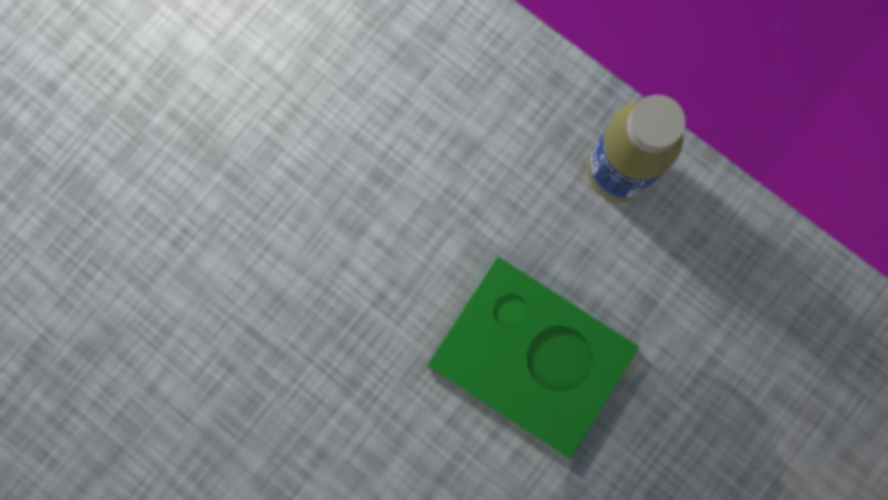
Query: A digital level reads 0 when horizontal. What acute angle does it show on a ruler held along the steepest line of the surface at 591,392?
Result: ~0°
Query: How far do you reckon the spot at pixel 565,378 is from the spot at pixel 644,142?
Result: ~17cm
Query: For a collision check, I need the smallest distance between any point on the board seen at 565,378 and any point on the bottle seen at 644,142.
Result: ~7cm
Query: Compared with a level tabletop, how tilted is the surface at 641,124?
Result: ~1°
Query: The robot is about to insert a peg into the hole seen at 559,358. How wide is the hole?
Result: ~4cm
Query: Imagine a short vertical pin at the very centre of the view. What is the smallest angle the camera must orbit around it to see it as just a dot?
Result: ~9°
